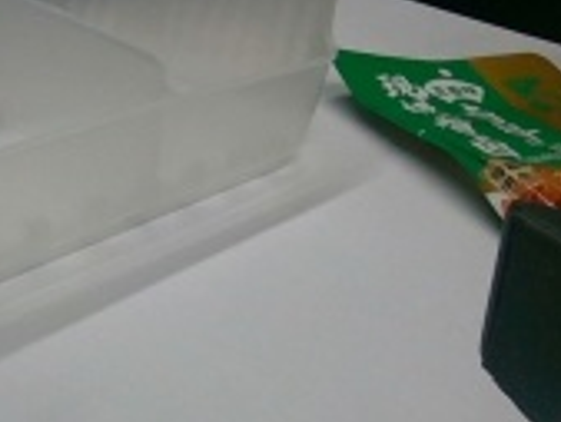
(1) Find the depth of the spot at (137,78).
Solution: approximately 0.253 m
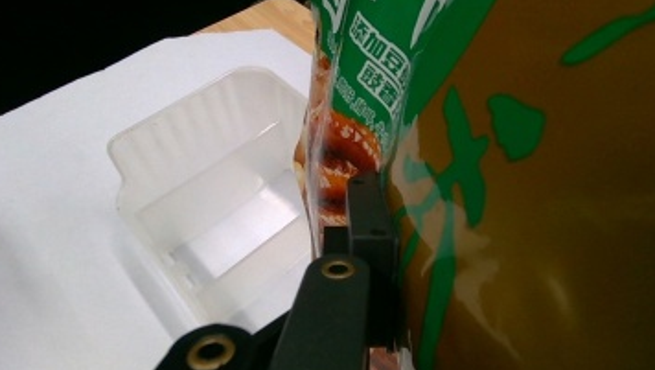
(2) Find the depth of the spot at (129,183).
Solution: approximately 0.290 m
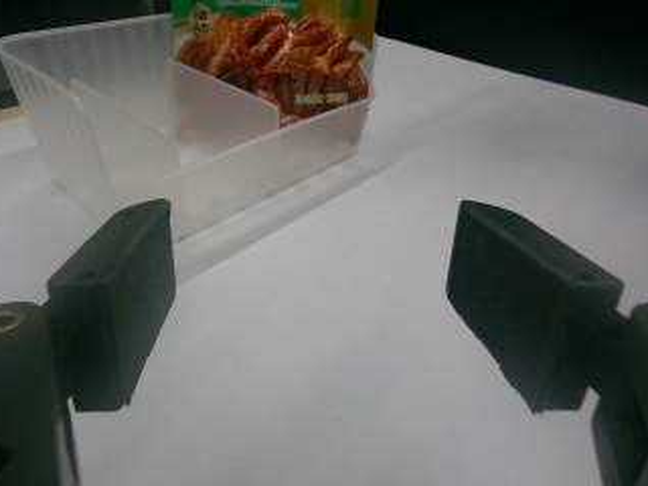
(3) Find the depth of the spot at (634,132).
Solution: approximately 0.480 m
